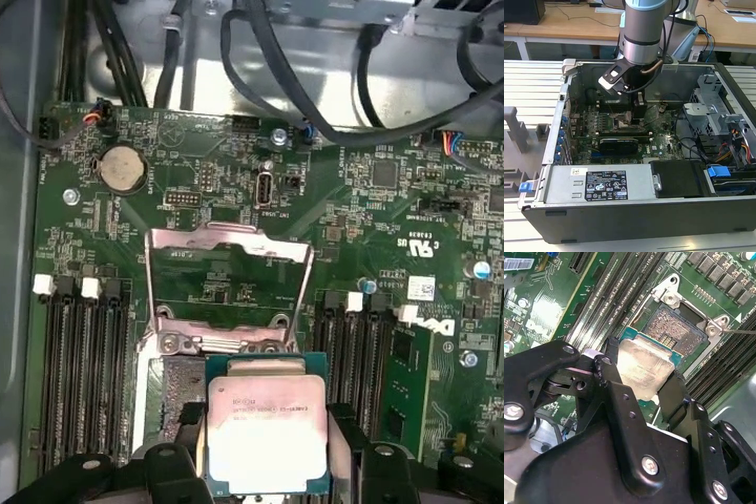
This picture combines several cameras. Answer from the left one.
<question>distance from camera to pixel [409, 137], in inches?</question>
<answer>7.9 in</answer>
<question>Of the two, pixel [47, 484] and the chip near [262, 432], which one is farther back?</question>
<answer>the chip near [262, 432]</answer>
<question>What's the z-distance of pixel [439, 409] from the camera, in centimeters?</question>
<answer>20.2 cm</answer>
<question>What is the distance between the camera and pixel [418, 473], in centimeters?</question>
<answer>10.8 cm</answer>
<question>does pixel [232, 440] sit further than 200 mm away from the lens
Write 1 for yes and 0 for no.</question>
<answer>0</answer>
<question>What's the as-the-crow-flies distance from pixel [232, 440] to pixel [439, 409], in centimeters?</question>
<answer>11.2 cm</answer>
